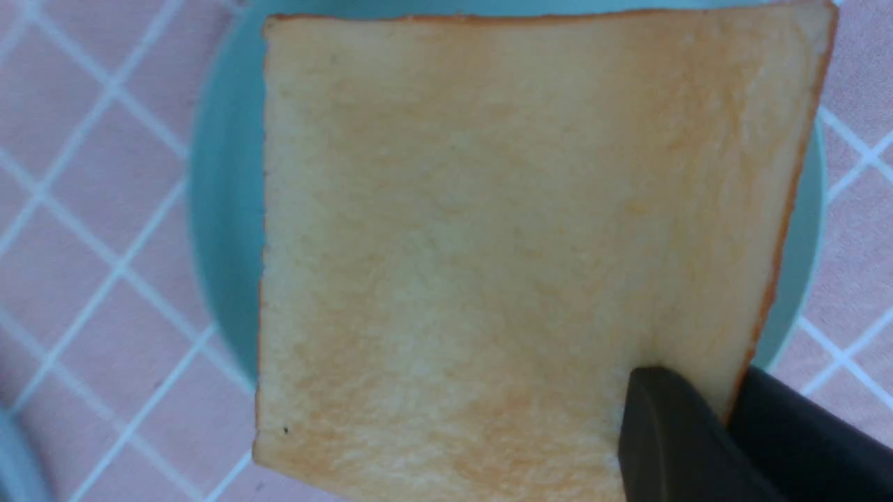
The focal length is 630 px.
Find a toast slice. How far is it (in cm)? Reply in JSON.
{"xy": [488, 244], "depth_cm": 13.0}
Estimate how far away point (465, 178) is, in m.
0.13
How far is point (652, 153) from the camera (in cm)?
11.6
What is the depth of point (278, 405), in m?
0.14
